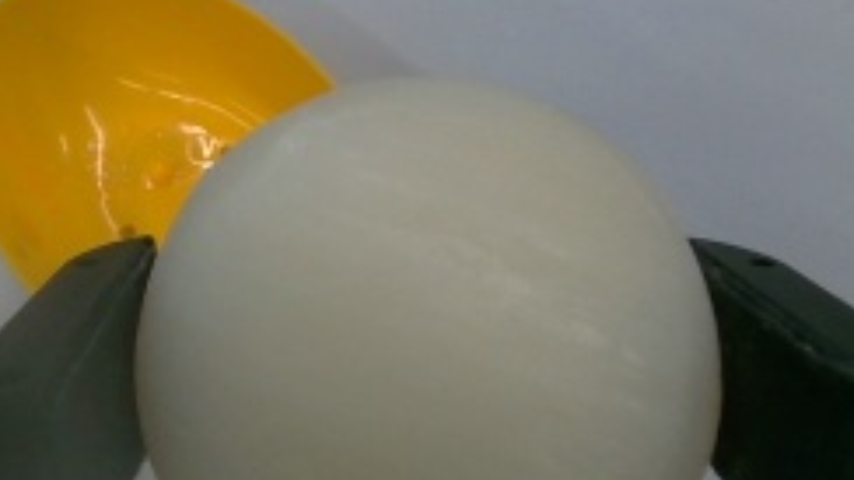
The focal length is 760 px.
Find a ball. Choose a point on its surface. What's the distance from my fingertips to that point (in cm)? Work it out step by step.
Where the fingertips would meet: pixel (409, 282), depth: about 11.2 cm
Ball: pixel (428, 366), depth: about 6.9 cm
Ahead = object depth - fingertip depth = 6.9 - 11.2 = -4.3 cm
Right of the fingertips: about -0.2 cm
Down from the fingertips: about 0.5 cm
Distance = sqrt(ahead^2 + right^2 + down^2) = sqrt((-4.3)^2 + (-0.2)^2 + 0.5^2) = 4.3 cm
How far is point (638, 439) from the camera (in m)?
0.07
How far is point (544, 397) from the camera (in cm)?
6.8
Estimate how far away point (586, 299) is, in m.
0.07
